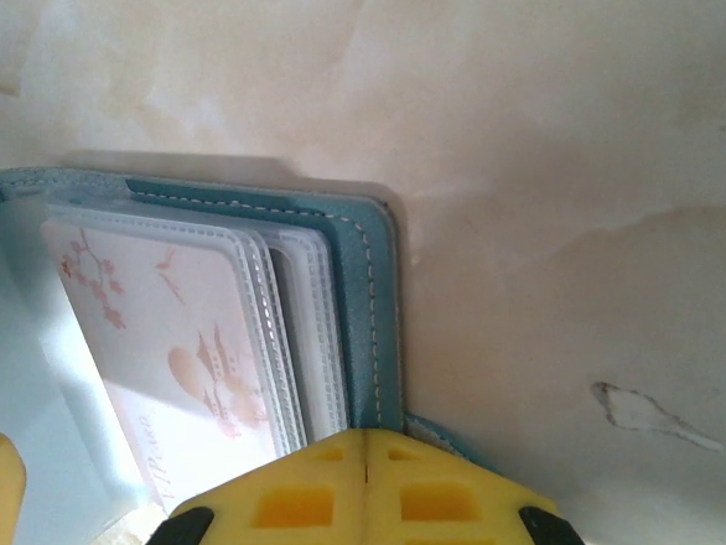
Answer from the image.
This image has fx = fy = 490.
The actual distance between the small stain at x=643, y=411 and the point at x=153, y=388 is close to 9.3cm.
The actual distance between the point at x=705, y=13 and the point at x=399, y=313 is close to 5.4cm.
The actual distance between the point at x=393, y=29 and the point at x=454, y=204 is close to 2.4cm.
